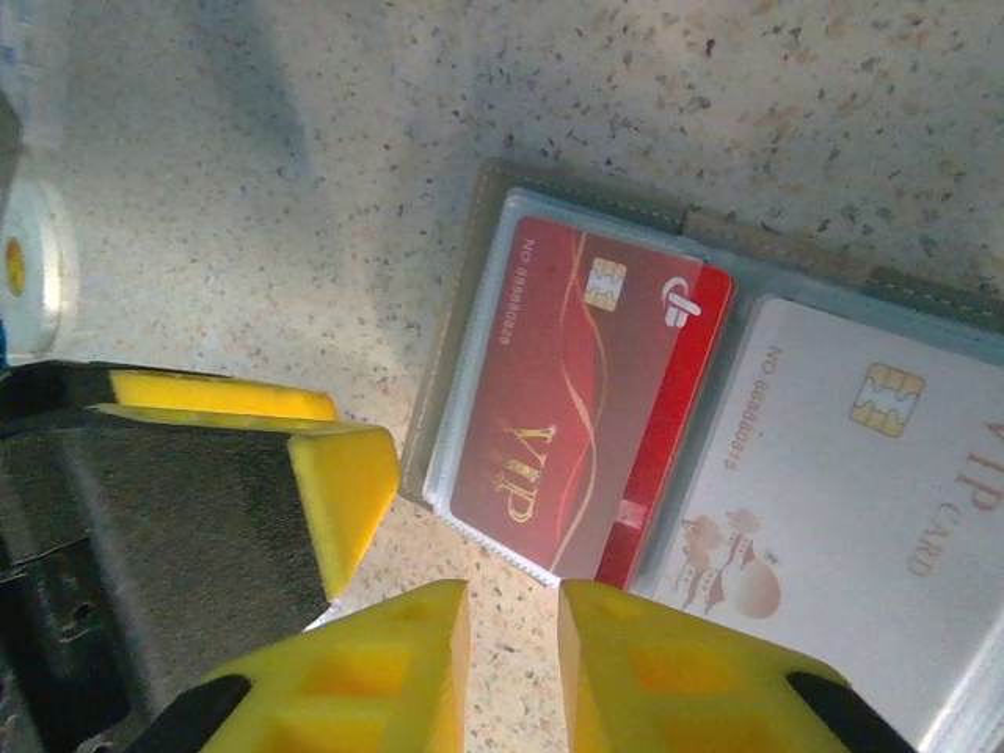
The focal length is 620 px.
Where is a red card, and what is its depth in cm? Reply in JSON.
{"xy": [598, 314], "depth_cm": 14.4}
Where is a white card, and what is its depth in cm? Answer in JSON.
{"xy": [838, 537], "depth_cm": 11.8}
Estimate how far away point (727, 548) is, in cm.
13.2
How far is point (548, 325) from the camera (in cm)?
15.3
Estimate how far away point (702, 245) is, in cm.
13.2
